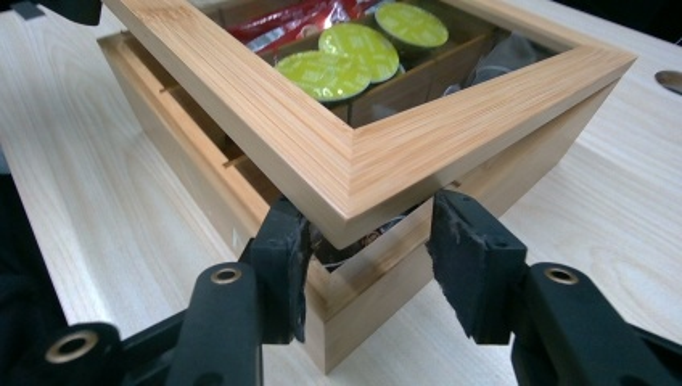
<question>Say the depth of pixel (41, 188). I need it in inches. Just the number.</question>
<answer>9.2</answer>
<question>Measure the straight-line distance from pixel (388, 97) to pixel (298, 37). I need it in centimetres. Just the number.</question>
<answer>8.0</answer>
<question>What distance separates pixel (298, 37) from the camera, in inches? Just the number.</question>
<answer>9.1</answer>
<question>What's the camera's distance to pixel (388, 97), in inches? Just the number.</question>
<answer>7.8</answer>
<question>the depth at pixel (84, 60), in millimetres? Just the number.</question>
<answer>336</answer>
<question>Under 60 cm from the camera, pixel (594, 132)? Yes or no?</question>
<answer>yes</answer>
